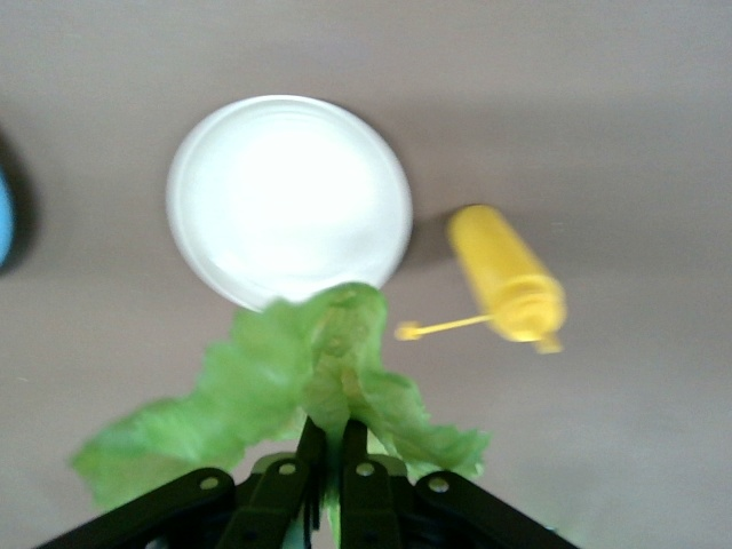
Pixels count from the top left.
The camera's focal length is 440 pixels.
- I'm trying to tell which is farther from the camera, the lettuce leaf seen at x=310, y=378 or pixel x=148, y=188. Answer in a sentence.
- My answer is pixel x=148, y=188.
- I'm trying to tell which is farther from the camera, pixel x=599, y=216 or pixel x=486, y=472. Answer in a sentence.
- My answer is pixel x=486, y=472.
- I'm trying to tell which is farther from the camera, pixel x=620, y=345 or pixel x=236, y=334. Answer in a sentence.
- My answer is pixel x=620, y=345.
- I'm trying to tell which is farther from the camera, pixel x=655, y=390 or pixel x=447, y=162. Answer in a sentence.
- My answer is pixel x=655, y=390.
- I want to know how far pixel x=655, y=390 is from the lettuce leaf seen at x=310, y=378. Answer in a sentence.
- I'd say 53.5 centimetres.
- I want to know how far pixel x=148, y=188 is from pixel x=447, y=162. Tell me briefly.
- Straight line: 26.3 centimetres.
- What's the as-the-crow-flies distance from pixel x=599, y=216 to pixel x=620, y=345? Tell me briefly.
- Estimated: 16.5 centimetres.
